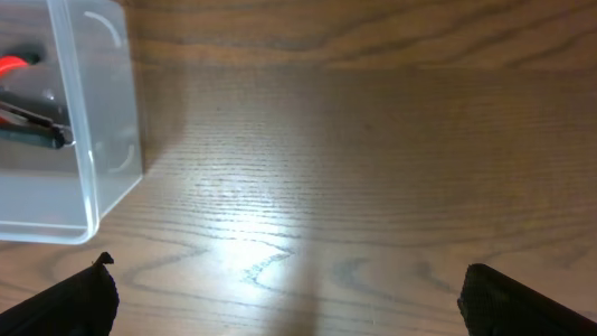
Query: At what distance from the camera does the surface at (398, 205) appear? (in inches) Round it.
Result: About 13 in from the camera.
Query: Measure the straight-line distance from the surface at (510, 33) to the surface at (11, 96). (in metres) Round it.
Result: approx 0.44 m
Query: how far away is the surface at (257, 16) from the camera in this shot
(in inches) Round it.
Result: 11 in or so.
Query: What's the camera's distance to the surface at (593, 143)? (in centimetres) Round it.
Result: About 30 cm.
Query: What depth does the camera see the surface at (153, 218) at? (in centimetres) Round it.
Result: Close to 36 cm.
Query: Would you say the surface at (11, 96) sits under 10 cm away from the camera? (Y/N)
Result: N.
